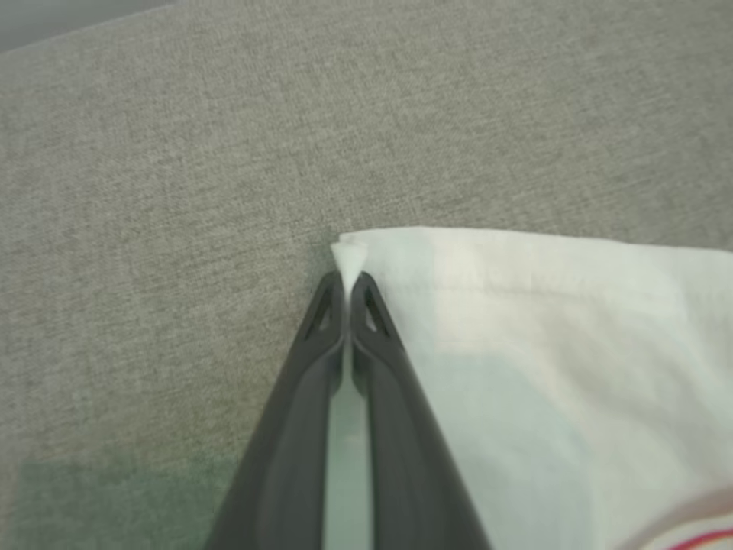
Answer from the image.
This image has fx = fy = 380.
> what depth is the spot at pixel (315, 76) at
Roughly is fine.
It's about 11 centimetres away.
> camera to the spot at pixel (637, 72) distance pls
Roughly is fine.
Roughly 13 centimetres from the viewpoint.
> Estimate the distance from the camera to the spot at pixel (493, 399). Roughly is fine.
Around 10 centimetres.
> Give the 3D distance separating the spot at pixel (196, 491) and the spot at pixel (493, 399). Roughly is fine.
Somewhere around 8 centimetres.
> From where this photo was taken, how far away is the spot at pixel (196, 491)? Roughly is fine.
About 9 centimetres from the camera.
